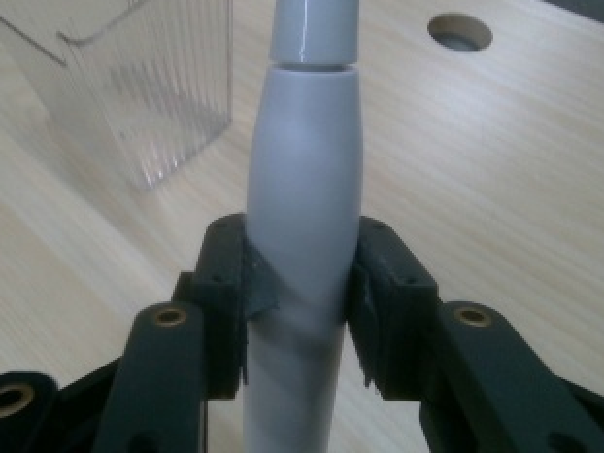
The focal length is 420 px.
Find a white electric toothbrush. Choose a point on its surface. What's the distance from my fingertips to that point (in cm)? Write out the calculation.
Where the fingertips would meet: at (289, 244), depth ≈ 11.2 cm
White electric toothbrush: at (305, 154), depth ≈ 7.9 cm
Ahead = object depth - fingertip depth = 7.9 - 11.2 = -3.3 cm
Right of the fingertips ≈ 0.1 cm
Down from the fingertips ≈ -1.9 cm
Straight-line distance = √(ahead² + right² + down²) = √((-3.3)² + 0.1² + (-1.9)²) = 3.8 cm
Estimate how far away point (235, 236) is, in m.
0.09
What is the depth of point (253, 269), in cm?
8.9
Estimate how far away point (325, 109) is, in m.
0.08
